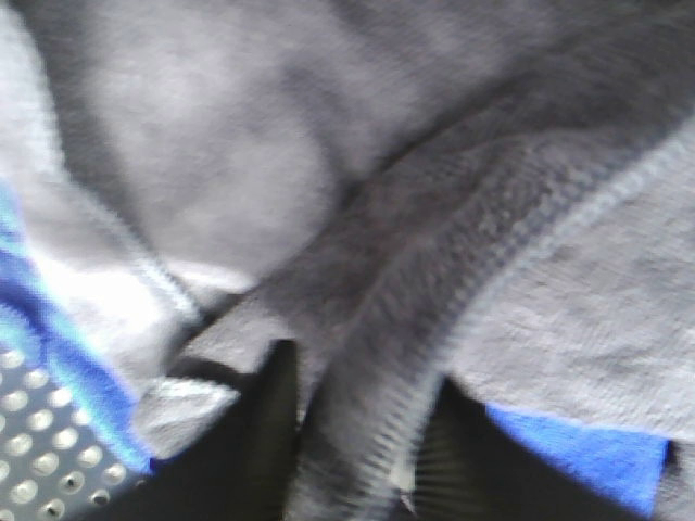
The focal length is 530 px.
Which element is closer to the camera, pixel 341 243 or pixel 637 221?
pixel 637 221

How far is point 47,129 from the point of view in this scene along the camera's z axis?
0.311 ft

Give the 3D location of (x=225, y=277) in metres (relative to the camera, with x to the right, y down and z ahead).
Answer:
(-0.033, 0.011, 0.148)

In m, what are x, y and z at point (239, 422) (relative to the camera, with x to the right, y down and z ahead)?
(-0.016, 0.028, 0.082)

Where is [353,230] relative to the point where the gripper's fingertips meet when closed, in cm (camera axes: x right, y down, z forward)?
(0.2, -3.3, 1.0)

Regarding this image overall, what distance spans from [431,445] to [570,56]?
7.6cm

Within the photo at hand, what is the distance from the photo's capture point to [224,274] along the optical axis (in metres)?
0.147

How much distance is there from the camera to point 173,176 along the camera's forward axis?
0.409 ft

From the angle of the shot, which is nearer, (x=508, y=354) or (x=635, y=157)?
(x=635, y=157)

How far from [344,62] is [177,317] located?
0.289ft

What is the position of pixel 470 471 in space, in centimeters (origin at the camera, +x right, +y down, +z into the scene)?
(1.6, 3.0, 7.0)

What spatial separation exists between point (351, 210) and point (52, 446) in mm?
131

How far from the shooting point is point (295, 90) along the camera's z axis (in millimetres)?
118

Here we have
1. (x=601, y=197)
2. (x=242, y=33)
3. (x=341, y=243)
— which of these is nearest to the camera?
(x=601, y=197)

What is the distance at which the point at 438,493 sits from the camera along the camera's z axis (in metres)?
0.082

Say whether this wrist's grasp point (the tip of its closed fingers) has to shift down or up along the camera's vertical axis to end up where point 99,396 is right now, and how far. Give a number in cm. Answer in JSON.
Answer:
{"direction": "down", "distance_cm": 2.3}

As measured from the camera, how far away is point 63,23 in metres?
0.105

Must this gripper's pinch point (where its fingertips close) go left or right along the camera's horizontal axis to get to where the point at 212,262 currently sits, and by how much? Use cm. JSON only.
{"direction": "left", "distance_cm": 3.5}

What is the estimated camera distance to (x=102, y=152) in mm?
118

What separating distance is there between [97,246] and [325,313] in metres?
0.057

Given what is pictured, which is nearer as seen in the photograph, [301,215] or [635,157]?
[635,157]

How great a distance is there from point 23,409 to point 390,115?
0.505ft

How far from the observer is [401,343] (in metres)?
0.088

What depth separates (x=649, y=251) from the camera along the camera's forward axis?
0.114 metres

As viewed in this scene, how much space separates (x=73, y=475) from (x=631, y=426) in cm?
16.6

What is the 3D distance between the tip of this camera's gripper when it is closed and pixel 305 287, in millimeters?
29

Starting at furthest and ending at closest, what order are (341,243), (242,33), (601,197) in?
(341,243) > (242,33) > (601,197)
